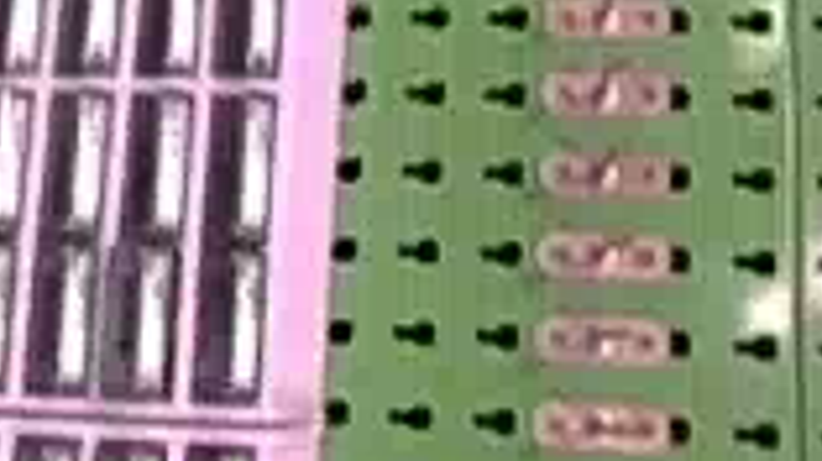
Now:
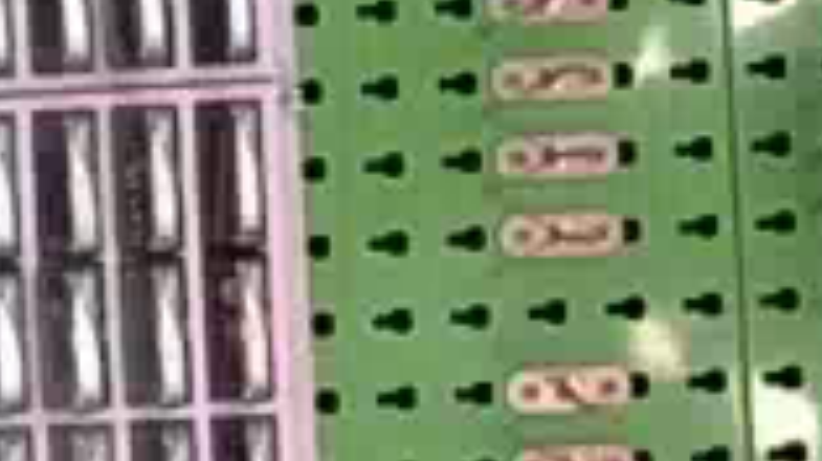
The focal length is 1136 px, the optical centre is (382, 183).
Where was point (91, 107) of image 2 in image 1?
[77, 436]
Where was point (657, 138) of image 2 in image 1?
out of view
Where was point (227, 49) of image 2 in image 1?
[227, 389]
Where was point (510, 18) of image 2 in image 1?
[558, 355]
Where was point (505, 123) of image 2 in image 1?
out of view
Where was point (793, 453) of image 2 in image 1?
out of view
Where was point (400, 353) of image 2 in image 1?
out of view
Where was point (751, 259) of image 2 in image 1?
out of view
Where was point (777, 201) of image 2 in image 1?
out of view
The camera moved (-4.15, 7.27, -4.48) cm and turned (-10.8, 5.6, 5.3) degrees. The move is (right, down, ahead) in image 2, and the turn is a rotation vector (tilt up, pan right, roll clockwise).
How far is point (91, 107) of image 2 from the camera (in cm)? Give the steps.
Match in image 1: (77, 436)
Lens distortion: small
With the camera's turn undone = (77, 436) rotated by (10.8, -5.6, -5.3) degrees = (-21, 254)
Parallax in y = 254 - 107 = 147 px
Pixels from centre = 254 - 183 = 71 px
Depth = (focal length * move down - pixels from centre * move ahead) / parallax = (1136 * 7.27 - 71 * (-4.48)) / 147 = (8258.72 - (-318.08)) / 147 = 8576.8 / 147 = 58.3 cm
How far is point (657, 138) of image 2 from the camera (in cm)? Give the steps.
Match in image 1: out of view, so can't triangulate
Depth ≈ 72.5 cm
